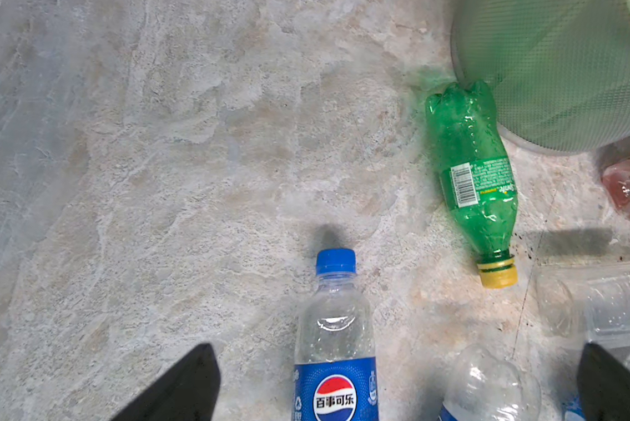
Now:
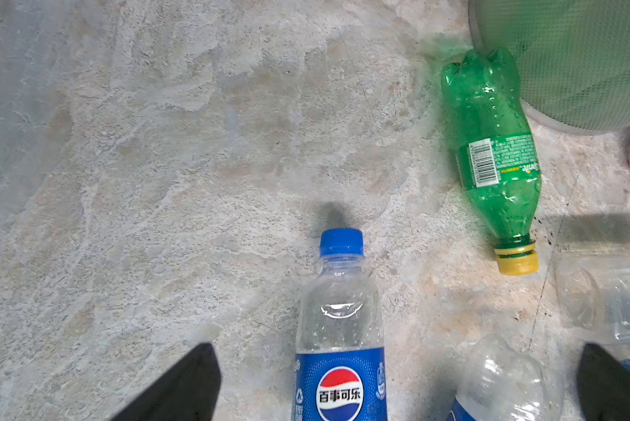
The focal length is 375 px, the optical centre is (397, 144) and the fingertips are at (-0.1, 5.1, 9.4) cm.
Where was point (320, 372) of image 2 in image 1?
[317, 381]
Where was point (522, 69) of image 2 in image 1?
[498, 98]
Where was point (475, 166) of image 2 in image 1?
[457, 188]
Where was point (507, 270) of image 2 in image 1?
[488, 283]
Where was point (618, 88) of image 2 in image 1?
[585, 114]
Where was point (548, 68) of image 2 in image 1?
[522, 96]
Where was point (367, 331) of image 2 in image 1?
[359, 342]
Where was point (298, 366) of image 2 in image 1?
[297, 376]
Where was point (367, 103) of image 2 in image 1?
[358, 132]
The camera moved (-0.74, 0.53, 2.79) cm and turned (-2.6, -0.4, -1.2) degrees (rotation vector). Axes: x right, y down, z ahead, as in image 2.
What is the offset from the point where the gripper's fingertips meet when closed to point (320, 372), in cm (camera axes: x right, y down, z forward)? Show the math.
In image 1: (317, 381)
Lens distortion: small, but non-square pixels can throw off triangulation
Estimated depth ≈ 21.3 cm
Right of the camera ≈ -4.4 cm
Down from the camera ≈ 12.1 cm
Offset = (right, down, depth) − fingertips = (-4.4, 12.1, 21.3) − (-0.1, 5.1, 9.4) = (-4.3, 7.0, 11.9) cm
Is that point where the fingertips would close? no
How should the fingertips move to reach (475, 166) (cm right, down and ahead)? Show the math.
In image 1: (457, 188)
Lens distortion: small
With the camera's turn undone = (457, 188) rotated by (2.6, 0.4, 1.2) degrees = (459, 172)
Parallax in x = 459 − 475 = -16 px
Pixels from centre = 459 − 397 = 62 px
Depth = (focal length × move right − pixels from centre × move ahead) / parallax = (375 × (-0.74) − 62 × 2.79) / (-16) = (-277.5 − 172.98) / (-16) = -450.48 / (-16) = 28.2 cm
Right of the camera ≈ 5.9 cm
Down from the camera ≈ 1.5 cm
Offset = (right, down, depth) − fingertips = (5.9, 1.5, 28.2) − (-0.1, 5.1, 9.4) = (6.0, -3.6, 18.8) cm
Is that point where the fingertips would close? no
